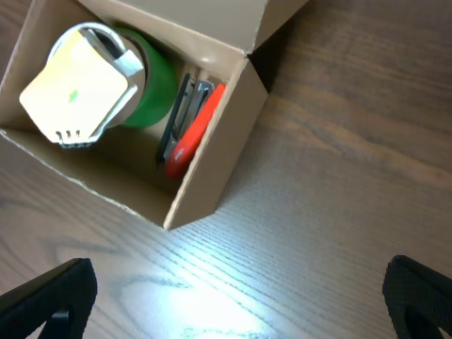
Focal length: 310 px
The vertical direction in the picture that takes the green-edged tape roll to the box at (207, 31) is up.
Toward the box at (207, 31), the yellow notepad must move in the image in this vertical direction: up.
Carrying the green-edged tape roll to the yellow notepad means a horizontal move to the left in the frame.
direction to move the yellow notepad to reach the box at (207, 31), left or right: right
